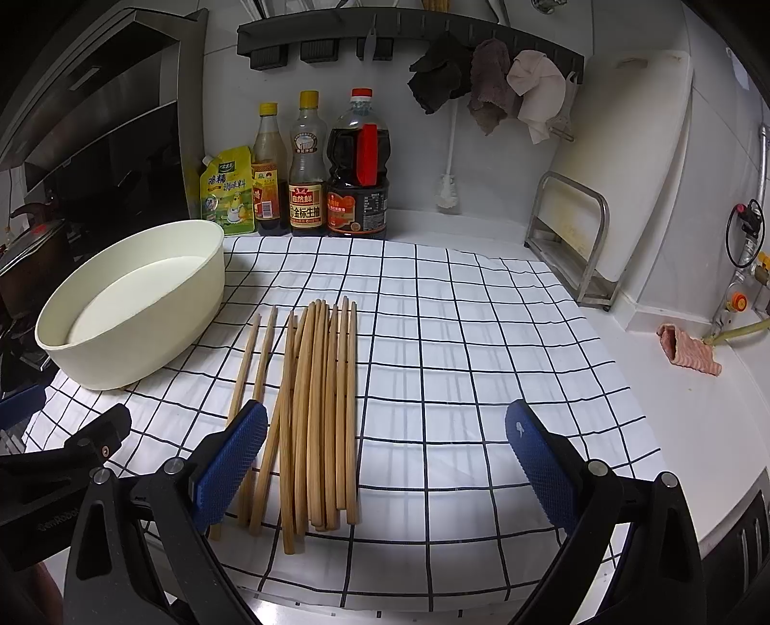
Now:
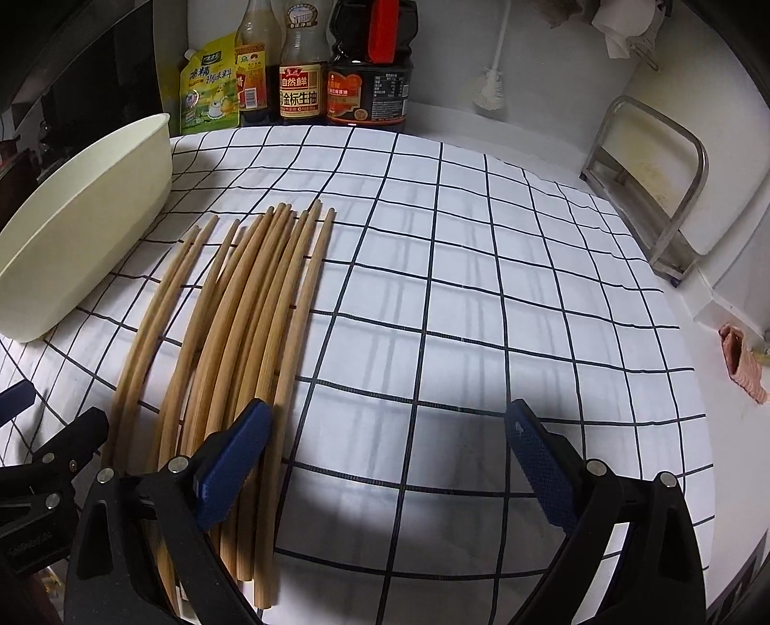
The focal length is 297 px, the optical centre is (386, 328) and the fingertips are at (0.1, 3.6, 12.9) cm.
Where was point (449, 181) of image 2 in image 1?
[424, 275]
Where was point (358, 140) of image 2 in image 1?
[357, 249]
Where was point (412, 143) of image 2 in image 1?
[395, 248]
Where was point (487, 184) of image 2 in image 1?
[450, 273]
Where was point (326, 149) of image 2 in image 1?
[335, 257]
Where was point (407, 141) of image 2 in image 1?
[391, 246]
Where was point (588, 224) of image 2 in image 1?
[526, 285]
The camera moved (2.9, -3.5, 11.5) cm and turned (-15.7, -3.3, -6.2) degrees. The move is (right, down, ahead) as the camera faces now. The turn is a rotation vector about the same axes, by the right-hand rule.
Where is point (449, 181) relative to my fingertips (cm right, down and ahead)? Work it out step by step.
Match in image 1: (424, 275)
Lens distortion: too large to triangulate
Depth by eye ~ 24.2 cm
Right of the camera ~ 5.7 cm
Down from the camera ~ -13.3 cm
Offset = (right, down, depth) - fingertips = (5.7, -13.3, 24.2) - (0.1, 3.6, 12.9) = (5.6, -16.9, 11.3) cm
Between the fingers? no
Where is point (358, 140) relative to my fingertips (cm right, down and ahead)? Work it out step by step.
Match in image 1: (357, 249)
Lens distortion: too large to triangulate
Depth by eye ~ 25.8 cm
Right of the camera ~ -2.9 cm
Down from the camera ~ -19.2 cm
Offset = (right, down, depth) - fingertips = (-2.9, -19.2, 25.8) - (0.1, 3.6, 12.9) = (-3.0, -22.8, 12.9) cm
Between the fingers? no
